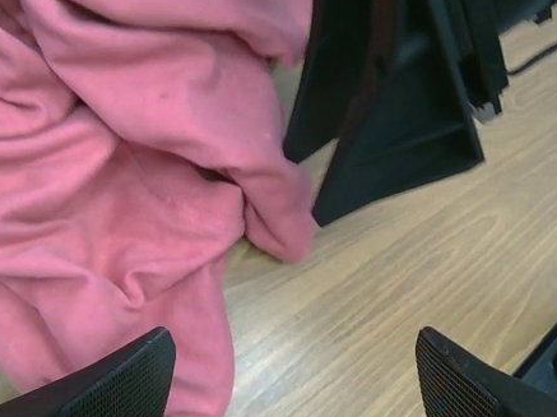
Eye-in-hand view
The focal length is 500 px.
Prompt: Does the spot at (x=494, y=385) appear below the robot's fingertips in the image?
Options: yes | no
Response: yes

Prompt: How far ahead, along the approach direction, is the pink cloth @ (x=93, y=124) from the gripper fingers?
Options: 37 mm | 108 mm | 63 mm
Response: 108 mm

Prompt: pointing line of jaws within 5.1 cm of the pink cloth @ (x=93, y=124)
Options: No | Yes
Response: No

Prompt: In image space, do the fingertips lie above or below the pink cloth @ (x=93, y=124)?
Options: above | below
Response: below

